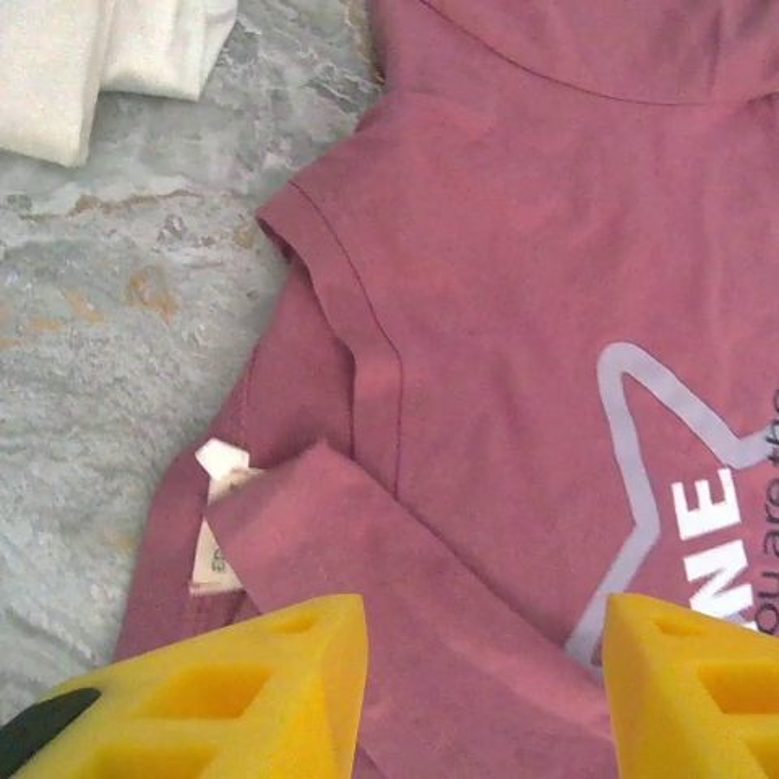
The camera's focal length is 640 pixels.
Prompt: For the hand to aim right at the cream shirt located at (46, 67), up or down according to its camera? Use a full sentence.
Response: From the wrist cam's viewpoint, getting the tool on the cream shirt located at (46, 67) means going up.

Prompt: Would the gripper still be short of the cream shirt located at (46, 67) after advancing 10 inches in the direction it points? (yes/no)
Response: No.

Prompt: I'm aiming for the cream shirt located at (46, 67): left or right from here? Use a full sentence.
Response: Measured against the claw, the cream shirt located at (46, 67) lies left.

